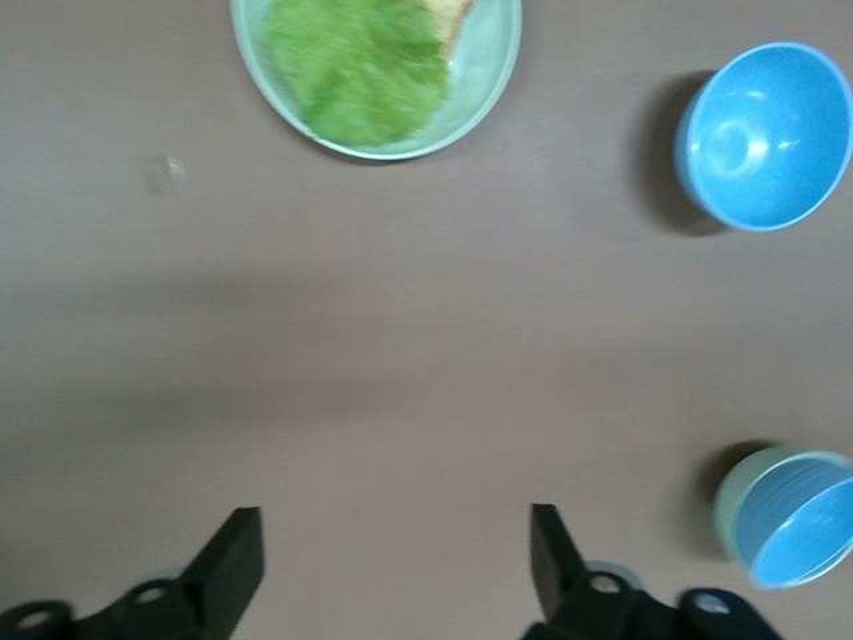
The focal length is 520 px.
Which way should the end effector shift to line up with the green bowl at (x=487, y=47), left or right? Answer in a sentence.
Compared with the jaws, the green bowl at (x=487, y=47) is off to the right.

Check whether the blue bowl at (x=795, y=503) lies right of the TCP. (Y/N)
Y

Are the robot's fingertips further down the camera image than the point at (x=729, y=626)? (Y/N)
N.

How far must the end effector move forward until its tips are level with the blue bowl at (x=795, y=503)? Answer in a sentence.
In the gripper's forward direction, the gap from the tips to the blue bowl at (x=795, y=503) measures 24.4 cm.

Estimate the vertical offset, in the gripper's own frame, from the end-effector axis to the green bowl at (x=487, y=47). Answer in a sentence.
The gripper's vertical error to the green bowl at (x=487, y=47), expressed in its own frame, is 25.1 cm up.

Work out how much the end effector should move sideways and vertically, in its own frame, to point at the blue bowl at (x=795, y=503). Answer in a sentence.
The in-plane displacement from the gripper axis to the blue bowl at (x=795, y=503) amounts to 30.6 cm right and 10.4 cm down.

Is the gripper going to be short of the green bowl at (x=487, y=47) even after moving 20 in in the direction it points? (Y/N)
N

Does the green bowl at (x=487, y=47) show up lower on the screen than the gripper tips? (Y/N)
N.

